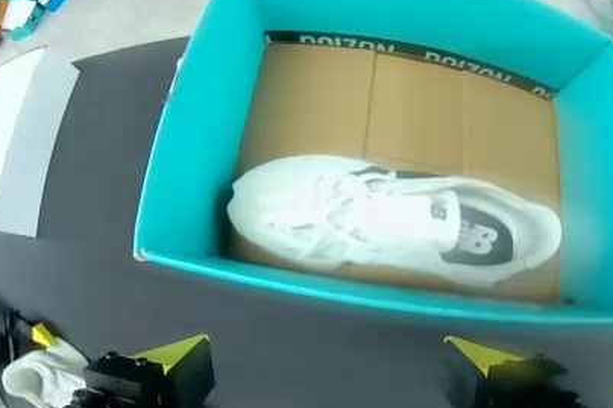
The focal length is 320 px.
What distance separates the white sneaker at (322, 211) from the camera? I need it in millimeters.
241
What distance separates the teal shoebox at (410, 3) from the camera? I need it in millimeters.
259
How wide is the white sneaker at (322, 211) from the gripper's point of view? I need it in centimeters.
7.2
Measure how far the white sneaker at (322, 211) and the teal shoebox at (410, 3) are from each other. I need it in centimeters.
23.1
